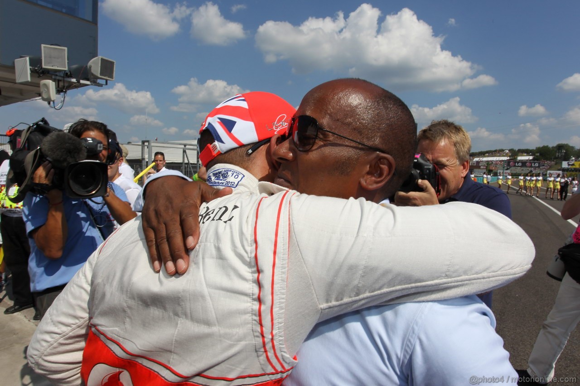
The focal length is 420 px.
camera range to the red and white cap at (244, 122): 0.87 m.
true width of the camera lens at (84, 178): 0.11 m.
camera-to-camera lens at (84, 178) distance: 1.32 m.
